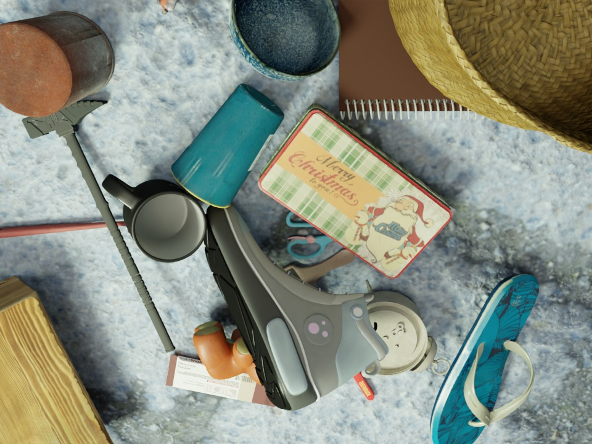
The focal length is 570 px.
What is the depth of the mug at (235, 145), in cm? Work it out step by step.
Opposite edges: (272, 101), (193, 196)
Physical span across the view ≈ 13.6 cm
Apparent span = √((272 - 193)² + (196 - 101)²) = 124 px
Distance from the camera = focal length × physical span / apparent span = 570 × 13.6 / 124 = 62.5 cm
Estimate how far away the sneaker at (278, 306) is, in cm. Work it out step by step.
Opposite edges: (211, 206), (302, 407)
Physical span across the view ≈ 25.8 cm
Apparent span = √((302 - 211)² + (407 - 206)²) = 221 px
Distance from the camera = focal length × physical span / apparent span = 570 × 25.8 / 221 = 66.5 cm
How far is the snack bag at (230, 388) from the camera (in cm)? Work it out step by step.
Opposite edges: (165, 382), (274, 406)
Physical span across the view ≈ 15.6 cm
Apparent span = √((274 - 165)² + (406 - 382)²) = 112 px
Distance from the camera = focal length × physical span / apparent span = 570 × 15.6 / 112 = 79.4 cm
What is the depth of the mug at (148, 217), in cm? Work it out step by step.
Opposite edges: (103, 181), (201, 243)
Physical span across the view ≈ 12.9 cm
Apparent span = √((201 - 103)² + (243 - 181)²) = 116 px
Distance from the camera = focal length × physical span / apparent span = 570 × 12.9 / 116 = 63.4 cm
